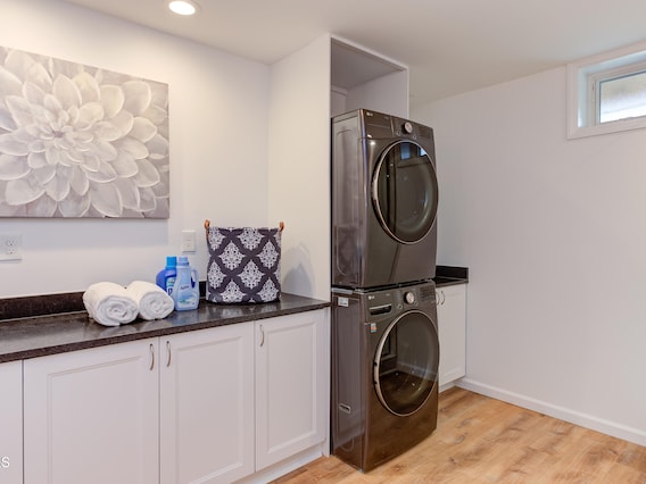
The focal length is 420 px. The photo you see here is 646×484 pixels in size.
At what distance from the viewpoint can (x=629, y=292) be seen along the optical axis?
2360 millimetres

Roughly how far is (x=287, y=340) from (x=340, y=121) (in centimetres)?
116

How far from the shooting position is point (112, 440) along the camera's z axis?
1561mm

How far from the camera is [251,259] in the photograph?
7.07ft

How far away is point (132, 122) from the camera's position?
6.83ft

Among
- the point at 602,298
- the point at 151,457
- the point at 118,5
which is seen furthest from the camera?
the point at 602,298

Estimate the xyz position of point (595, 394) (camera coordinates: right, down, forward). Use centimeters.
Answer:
(166, 93, 249)

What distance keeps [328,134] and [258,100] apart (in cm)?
66

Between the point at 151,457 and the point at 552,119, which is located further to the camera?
the point at 552,119

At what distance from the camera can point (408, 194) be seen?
7.43 ft

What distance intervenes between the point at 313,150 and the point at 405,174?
52cm

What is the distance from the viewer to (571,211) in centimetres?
258

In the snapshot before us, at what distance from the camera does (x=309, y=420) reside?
2.17 m

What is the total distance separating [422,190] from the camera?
2344 mm

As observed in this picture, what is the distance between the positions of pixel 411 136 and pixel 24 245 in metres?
1.92

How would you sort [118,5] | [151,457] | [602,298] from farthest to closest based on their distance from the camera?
[602,298] > [118,5] > [151,457]

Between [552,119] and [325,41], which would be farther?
[552,119]

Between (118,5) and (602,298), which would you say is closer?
(118,5)

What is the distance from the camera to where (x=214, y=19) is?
2.08m

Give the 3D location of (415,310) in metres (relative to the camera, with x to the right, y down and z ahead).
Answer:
(0.51, 0.38, 2.29)

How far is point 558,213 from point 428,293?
105cm

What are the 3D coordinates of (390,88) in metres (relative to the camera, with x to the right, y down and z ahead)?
(0.44, -1.00, 2.69)

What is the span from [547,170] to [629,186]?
0.47 m
